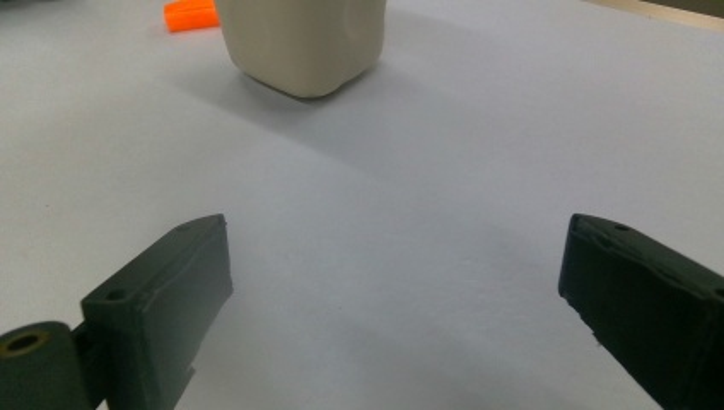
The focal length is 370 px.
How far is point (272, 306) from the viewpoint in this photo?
139 millimetres

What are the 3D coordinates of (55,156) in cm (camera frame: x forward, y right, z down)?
(19.2, -15.9, -2.5)

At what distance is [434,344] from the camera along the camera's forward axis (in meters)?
0.130

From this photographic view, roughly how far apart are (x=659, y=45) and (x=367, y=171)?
262 mm

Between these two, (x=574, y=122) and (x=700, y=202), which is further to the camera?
(x=574, y=122)

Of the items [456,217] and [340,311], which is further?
[456,217]

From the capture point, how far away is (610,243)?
0.077 metres

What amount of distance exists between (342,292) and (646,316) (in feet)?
0.315

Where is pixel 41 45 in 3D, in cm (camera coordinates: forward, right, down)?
(26.8, -23.2, -11.6)

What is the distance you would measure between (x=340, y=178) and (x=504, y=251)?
8.2cm

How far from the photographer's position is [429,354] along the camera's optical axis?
0.420 ft

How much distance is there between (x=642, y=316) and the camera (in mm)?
71

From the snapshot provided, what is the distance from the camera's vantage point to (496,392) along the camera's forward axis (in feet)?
0.394

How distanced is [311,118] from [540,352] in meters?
0.161

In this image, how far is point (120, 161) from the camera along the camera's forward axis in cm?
19.0

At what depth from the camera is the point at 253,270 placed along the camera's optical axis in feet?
0.488

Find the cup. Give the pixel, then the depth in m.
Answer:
[303,41], 0.191 m

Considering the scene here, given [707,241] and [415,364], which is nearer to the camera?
[415,364]
